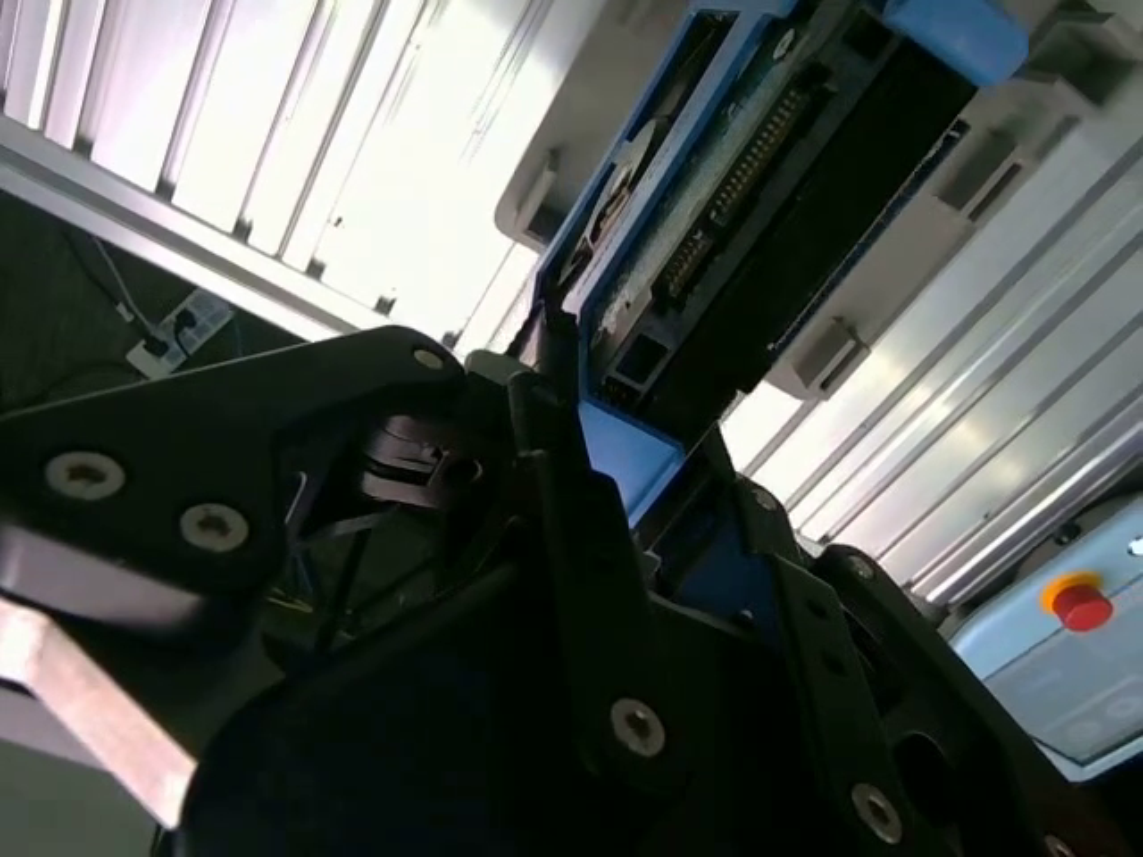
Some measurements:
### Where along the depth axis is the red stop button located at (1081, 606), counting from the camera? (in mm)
422 mm.

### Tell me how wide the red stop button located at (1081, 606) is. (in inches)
1.1 in

